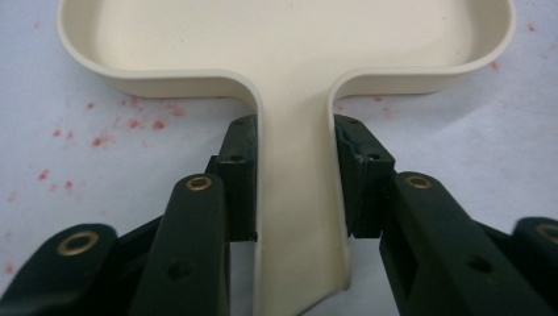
Operator: what is distance of the point at [103, 21] to the camera
(in centimetres) A rough figure will do. Number only.
Robot: 12
Operator: Depth to the point at [112, 191], please. (in centimetres) A rough figure will do. Number only.
Robot: 11
Operator: Compute the depth of the point at [311, 181] in camera coordinates. (in centimetres) A rough figure will do. Number only.
Robot: 10
Operator: Q: distance between the point at [112, 191] and the point at [204, 96] in centimetres? A rough figure will do. Number only.
Robot: 5
Operator: the camera and the point at [80, 112] more than 7 cm apart?
Robot: yes
